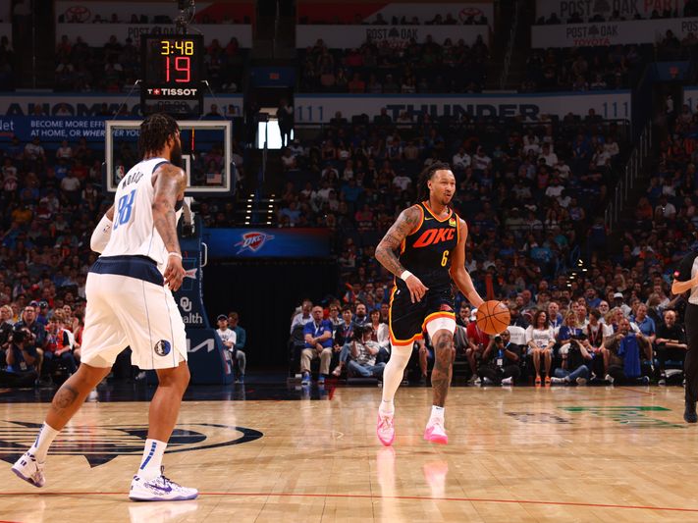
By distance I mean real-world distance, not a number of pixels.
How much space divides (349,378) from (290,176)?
9070mm

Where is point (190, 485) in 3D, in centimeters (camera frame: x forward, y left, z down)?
(627, 101, 143)

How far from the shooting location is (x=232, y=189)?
604 inches

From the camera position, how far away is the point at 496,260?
21.8m

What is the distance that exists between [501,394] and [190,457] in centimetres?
773

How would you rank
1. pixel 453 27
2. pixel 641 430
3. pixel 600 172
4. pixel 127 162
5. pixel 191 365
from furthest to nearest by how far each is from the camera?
pixel 453 27
pixel 600 172
pixel 127 162
pixel 191 365
pixel 641 430

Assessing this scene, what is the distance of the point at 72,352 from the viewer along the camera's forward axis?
57.2 feet

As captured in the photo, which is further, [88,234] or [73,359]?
[88,234]

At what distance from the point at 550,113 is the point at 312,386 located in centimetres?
1418

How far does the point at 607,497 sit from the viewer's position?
18.8ft

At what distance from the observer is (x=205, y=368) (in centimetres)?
1646

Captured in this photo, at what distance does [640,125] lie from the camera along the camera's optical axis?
27.5 meters

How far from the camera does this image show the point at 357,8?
31812 mm

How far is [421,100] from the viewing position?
28038mm

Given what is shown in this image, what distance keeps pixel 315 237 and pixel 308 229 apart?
25 cm

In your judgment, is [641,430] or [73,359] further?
[73,359]

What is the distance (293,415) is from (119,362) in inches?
311

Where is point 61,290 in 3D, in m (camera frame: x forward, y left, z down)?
(20.65, 6.04, 0.62)

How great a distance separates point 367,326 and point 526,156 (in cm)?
984

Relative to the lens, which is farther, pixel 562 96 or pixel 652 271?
pixel 562 96

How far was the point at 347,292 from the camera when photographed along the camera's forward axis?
20829 millimetres

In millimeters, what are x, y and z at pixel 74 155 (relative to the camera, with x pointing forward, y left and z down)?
(25970, 7255, -2798)

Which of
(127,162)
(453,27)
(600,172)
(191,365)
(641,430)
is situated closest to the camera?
(641,430)
